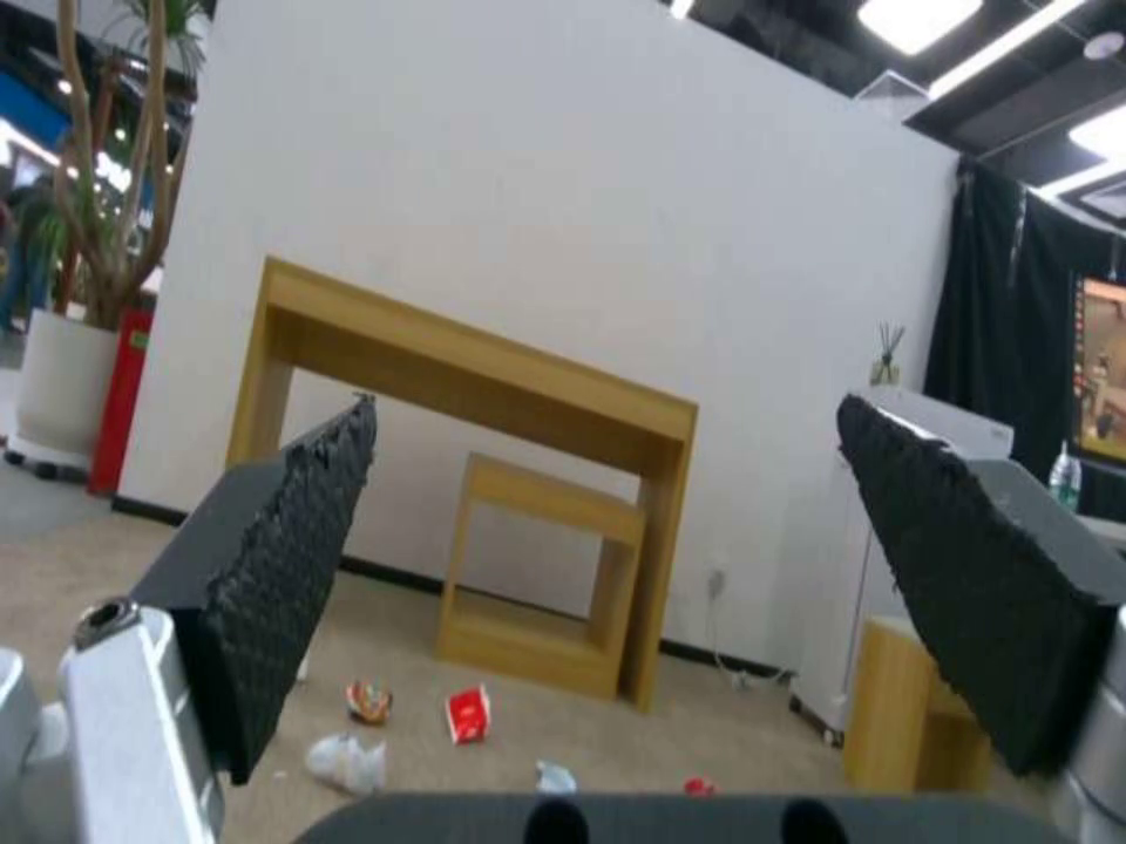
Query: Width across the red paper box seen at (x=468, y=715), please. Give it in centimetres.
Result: Best guess: 10.0 centimetres.
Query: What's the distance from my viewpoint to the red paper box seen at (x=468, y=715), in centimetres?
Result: About 129.0 centimetres from the camera.
